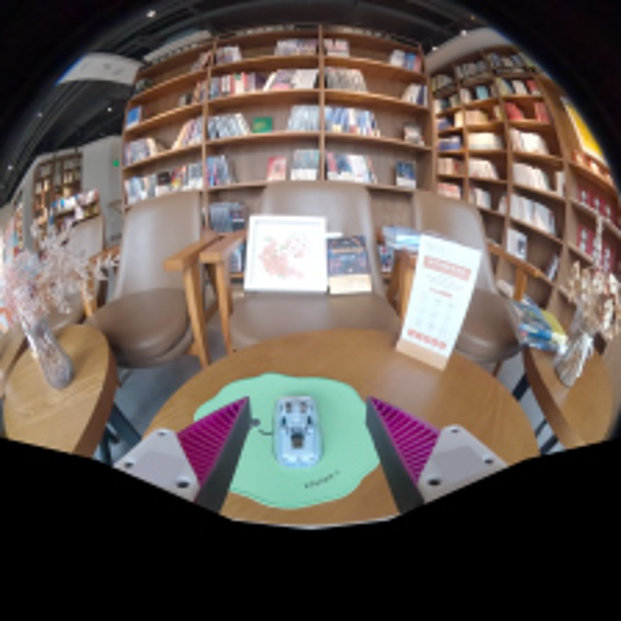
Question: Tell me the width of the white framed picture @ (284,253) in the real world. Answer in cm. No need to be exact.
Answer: 29 cm

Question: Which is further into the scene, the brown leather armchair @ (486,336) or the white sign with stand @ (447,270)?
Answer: the brown leather armchair

